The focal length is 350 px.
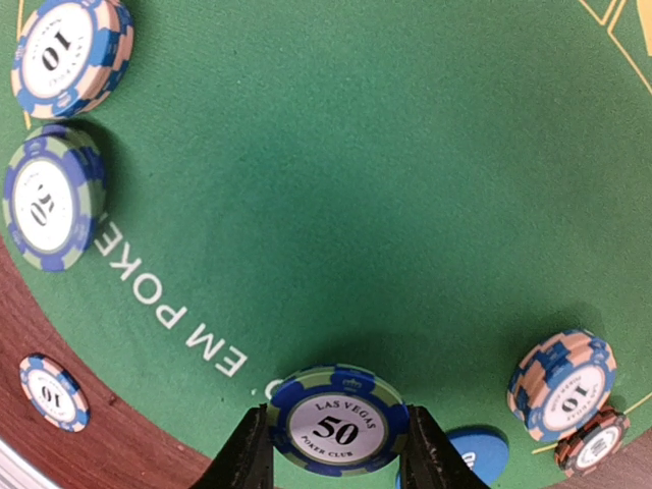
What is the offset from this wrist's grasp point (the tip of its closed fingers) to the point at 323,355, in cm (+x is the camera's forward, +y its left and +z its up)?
(0.9, 0.4, 2.0)

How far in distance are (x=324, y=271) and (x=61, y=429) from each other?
153 mm

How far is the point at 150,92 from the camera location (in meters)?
0.081

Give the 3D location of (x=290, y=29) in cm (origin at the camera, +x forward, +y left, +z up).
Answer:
(7.9, 1.1, 5.6)

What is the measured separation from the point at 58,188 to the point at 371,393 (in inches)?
3.92

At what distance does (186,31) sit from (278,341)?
9.4 centimetres

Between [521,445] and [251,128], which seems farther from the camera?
[521,445]

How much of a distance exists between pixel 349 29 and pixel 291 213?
5.2cm

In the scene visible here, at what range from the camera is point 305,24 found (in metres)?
0.079

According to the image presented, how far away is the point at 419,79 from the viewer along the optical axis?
0.272 ft

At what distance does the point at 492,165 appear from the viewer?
0.089 m

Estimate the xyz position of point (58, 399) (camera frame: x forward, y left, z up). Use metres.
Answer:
(0.106, 0.117, -0.068)

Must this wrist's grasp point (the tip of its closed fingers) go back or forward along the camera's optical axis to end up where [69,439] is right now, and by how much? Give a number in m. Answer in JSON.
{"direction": "forward", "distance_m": 0.023}

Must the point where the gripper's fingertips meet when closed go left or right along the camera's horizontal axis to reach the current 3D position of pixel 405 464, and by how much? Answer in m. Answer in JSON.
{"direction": "right", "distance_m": 0.021}

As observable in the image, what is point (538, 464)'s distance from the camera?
120 mm

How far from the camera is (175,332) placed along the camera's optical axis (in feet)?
0.323

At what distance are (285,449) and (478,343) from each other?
0.068 m

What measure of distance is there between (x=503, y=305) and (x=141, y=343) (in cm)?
11.8

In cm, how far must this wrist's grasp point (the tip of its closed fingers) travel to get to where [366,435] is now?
1.2

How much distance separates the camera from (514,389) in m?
0.101

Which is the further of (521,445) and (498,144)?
(521,445)

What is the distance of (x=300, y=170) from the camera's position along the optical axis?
8.8 cm

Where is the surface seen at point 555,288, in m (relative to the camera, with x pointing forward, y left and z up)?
(0.099, -0.075, -0.016)

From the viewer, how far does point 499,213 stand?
0.092 meters
